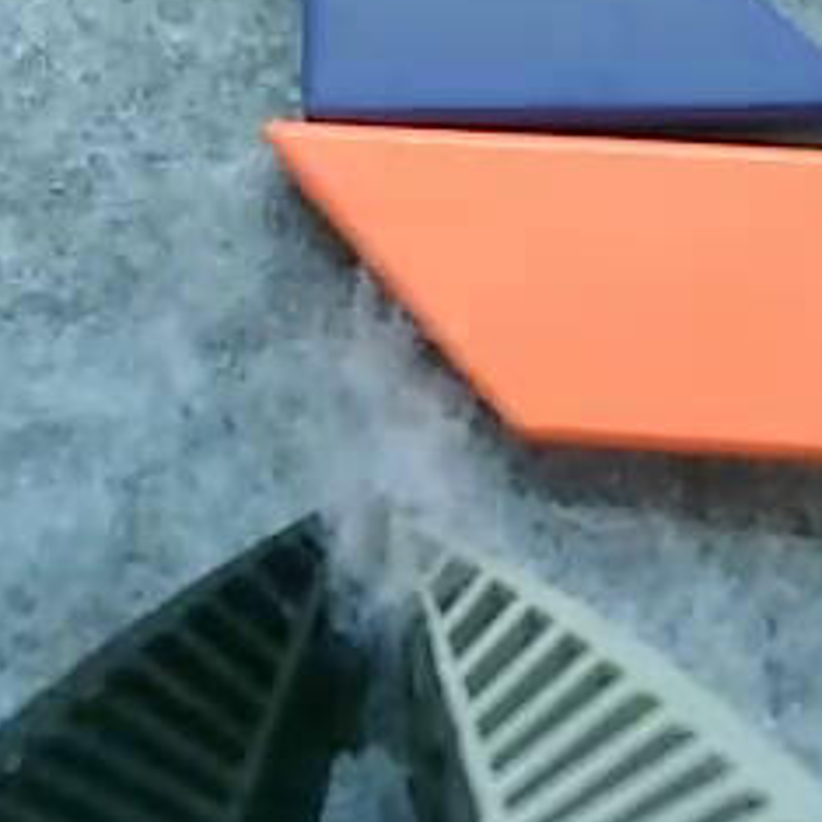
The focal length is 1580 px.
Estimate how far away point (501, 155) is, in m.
0.128
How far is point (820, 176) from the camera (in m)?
0.126
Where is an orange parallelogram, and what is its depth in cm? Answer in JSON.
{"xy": [697, 302], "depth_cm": 12.5}
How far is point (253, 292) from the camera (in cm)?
13.7
